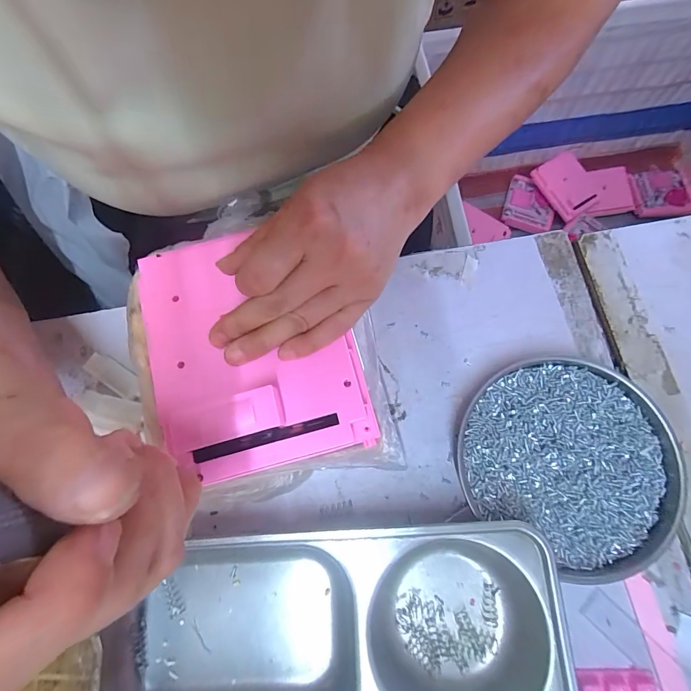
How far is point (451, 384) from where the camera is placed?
0.282 m

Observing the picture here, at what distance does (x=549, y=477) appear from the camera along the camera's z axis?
0.254 meters

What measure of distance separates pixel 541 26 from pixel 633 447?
0.283 metres

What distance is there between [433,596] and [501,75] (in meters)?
0.348

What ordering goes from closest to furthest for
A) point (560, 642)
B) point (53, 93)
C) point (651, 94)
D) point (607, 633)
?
1. point (53, 93)
2. point (560, 642)
3. point (607, 633)
4. point (651, 94)

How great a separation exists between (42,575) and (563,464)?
0.913ft

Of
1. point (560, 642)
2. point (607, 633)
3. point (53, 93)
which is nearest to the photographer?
point (53, 93)

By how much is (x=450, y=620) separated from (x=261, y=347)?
0.209m

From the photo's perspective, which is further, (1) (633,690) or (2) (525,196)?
(2) (525,196)

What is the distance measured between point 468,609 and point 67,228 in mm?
828

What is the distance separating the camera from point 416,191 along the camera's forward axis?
23.7 cm

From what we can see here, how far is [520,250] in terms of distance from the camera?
1.019 feet

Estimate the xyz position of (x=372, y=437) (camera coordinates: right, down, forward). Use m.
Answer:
(0.017, 0.057, 0.234)

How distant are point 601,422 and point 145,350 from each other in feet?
1.030

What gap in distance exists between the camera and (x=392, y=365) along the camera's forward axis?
28.9 centimetres

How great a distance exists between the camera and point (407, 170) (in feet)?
0.760

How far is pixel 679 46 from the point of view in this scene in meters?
0.794

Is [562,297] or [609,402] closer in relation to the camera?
[609,402]

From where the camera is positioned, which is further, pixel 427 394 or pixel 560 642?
pixel 427 394

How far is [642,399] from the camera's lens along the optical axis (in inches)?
9.89

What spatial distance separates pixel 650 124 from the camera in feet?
3.197

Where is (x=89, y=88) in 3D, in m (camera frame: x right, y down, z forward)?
(-0.120, -0.121, 0.183)

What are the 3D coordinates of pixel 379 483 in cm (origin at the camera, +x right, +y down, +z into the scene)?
(2.4, 9.7, 26.5)
